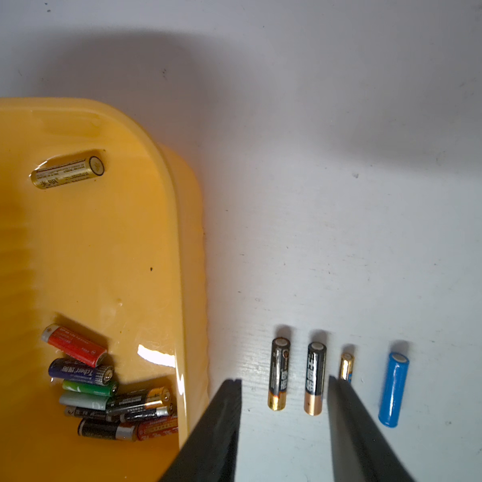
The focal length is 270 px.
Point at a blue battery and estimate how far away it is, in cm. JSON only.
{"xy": [394, 388], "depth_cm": 19.1}
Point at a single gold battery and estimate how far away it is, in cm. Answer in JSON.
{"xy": [66, 169], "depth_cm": 18.9}
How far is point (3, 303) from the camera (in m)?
0.19
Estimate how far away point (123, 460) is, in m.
0.21
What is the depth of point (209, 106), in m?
0.19
